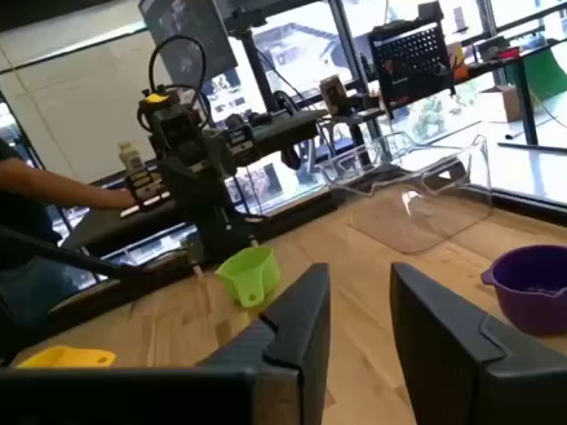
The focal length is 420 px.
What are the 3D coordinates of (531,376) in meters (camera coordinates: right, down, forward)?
(0.028, 0.019, 0.045)

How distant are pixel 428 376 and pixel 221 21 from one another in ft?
3.926

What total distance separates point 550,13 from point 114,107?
4014 millimetres

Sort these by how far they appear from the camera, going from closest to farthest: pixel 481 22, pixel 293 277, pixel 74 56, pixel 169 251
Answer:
pixel 293 277 < pixel 169 251 < pixel 74 56 < pixel 481 22

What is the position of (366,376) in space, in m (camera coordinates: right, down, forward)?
(0.073, 0.143, 0.360)

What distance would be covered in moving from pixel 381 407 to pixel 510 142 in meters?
3.614

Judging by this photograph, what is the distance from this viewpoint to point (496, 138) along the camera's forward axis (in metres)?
3.519

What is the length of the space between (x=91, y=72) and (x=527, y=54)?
2.823 m

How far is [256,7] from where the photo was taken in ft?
11.442

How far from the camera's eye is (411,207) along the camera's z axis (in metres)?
0.673

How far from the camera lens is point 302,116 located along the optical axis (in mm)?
1226

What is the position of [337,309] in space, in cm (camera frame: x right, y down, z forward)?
(6.3, 11.1, 47.5)

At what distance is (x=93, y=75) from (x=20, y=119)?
0.538 m

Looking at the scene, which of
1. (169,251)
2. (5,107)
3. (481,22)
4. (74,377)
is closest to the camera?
(74,377)

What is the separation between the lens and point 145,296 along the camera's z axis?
2.466 feet

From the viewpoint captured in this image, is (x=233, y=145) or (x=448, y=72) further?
(x=448, y=72)

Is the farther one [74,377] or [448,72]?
[448,72]

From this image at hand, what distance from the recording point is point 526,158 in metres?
3.005

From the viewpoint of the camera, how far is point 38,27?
3.216m

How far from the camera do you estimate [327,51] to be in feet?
11.559

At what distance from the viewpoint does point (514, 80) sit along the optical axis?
3.291 meters

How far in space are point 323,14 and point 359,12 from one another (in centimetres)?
33.2

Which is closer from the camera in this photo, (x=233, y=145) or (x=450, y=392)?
(x=450, y=392)
